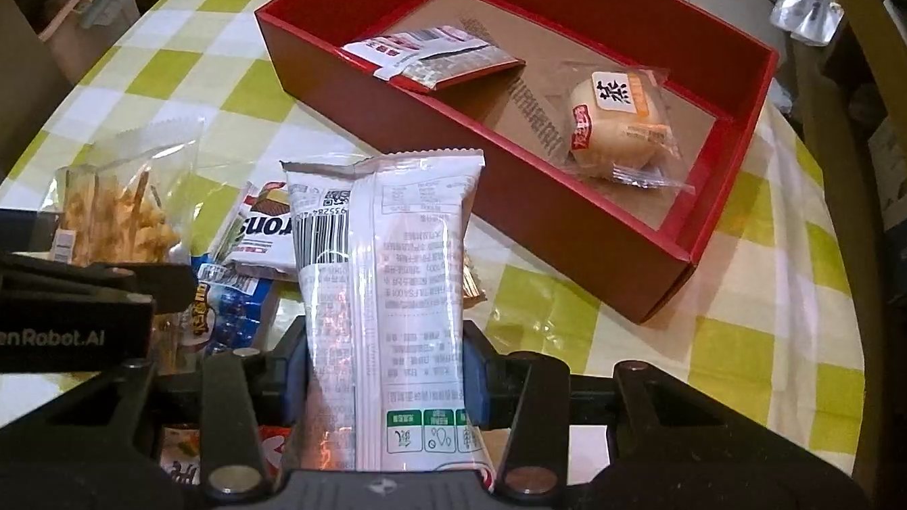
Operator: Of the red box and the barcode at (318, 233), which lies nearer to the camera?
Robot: the barcode
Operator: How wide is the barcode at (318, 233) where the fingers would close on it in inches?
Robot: 0.6 inches
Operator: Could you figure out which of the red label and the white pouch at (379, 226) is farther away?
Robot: the red label
